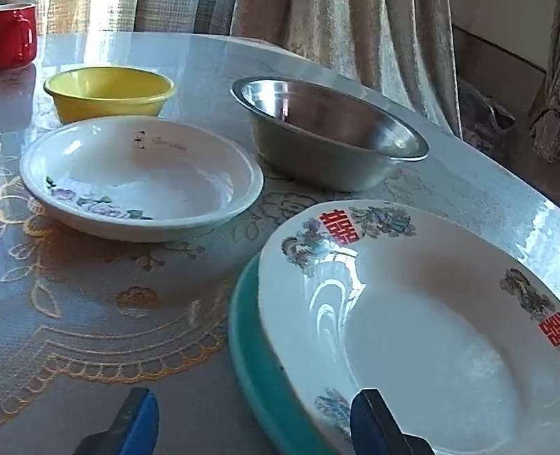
1. Which of the two, pixel 355,92 or pixel 521,208, is further from the camera? Return JSON.
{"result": "pixel 355,92"}
2. what depth is pixel 59,270 at
(Unit: millimetres) Return JSON.
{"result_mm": 201}
3. Estimate the real-world distance between pixel 222,87 and pixel 168,425. (Unit: millimetres) Return JSON.
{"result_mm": 475}
4. From the camera, how far is pixel 168,425, in millimetres? Return JSON.
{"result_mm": 148}
5. So how far away from us is pixel 33,366 in this picture, in millimetres? Return JSON.
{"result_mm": 150}
6. Along the viewing direction, how far away is pixel 422,78, in millimetres? Return JSON.
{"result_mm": 1402}
7. Estimate, in the real 3D scene, the distance from pixel 355,92 to pixel 33,366. (Unit: millimetres) Return JSON.
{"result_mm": 687}
8. Estimate depth: pixel 222,87. (Unit: millimetres) Return JSON.
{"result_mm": 542}
